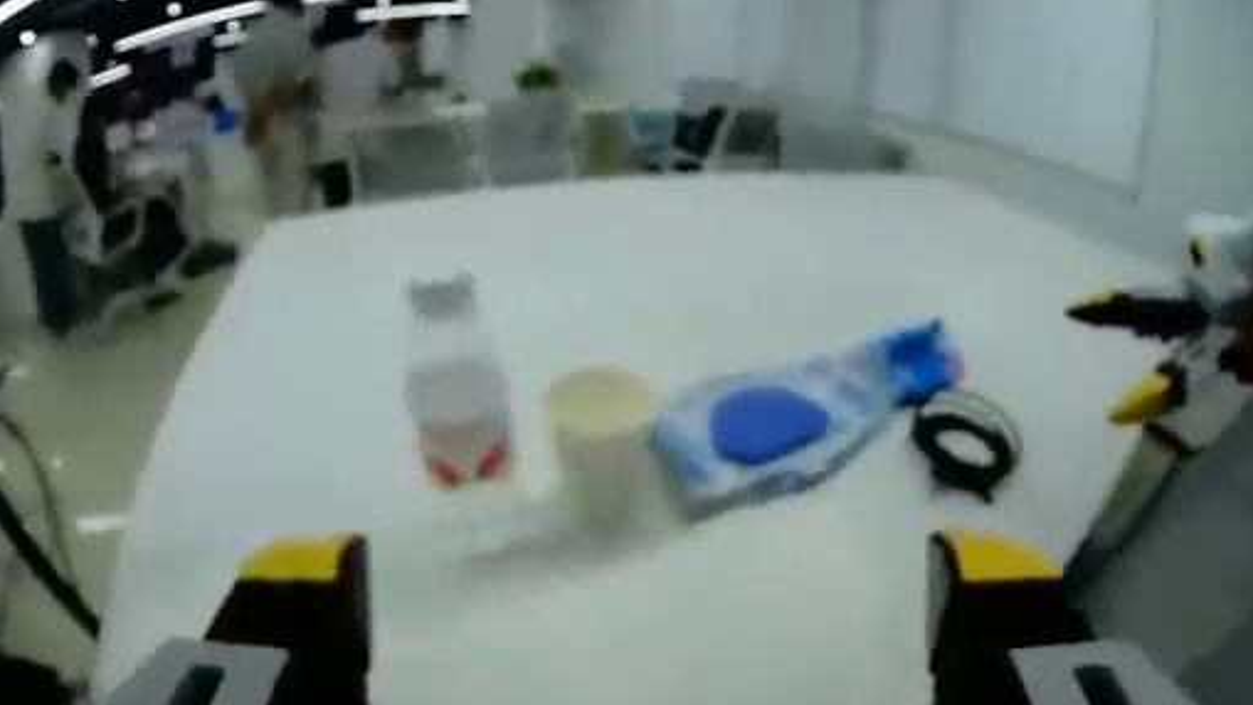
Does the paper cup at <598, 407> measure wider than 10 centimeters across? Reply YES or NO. NO.
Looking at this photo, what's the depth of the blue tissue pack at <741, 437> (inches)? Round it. Looks like 16 inches.
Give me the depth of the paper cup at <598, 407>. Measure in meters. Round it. Roughly 0.31 meters.
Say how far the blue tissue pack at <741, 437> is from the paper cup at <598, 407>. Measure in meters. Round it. My estimate is 0.14 meters.
